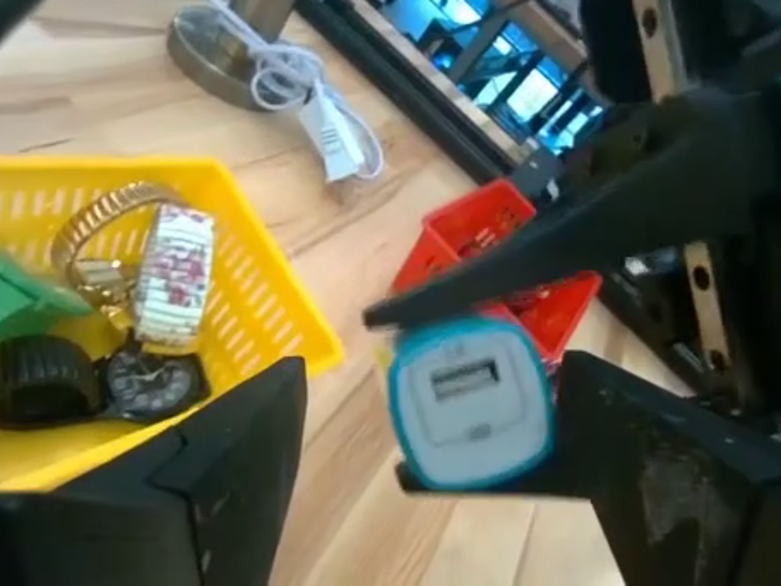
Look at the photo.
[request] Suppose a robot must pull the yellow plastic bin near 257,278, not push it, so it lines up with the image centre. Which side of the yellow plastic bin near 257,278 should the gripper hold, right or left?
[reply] Right.
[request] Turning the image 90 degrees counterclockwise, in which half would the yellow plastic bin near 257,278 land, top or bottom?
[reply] Bottom.
